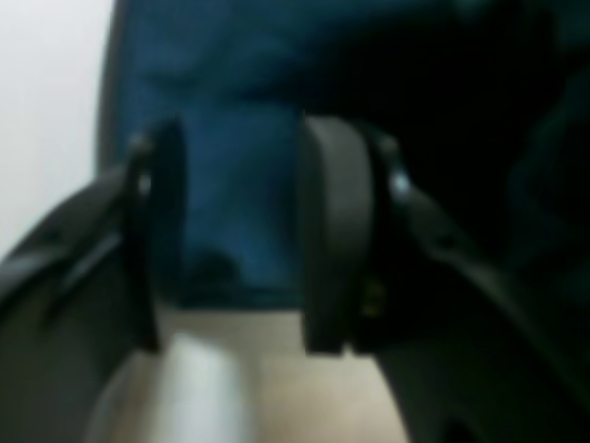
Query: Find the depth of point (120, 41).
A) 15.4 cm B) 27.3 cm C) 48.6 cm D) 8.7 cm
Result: A
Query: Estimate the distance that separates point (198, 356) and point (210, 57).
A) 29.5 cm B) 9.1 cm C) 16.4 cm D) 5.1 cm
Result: B
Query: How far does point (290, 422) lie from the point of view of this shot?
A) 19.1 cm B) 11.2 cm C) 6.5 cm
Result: A
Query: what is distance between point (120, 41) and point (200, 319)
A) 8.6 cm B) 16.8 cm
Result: A
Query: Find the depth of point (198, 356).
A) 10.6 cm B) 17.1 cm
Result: B
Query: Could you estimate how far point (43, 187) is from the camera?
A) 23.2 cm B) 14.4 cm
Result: B
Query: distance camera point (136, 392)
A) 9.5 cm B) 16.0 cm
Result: B
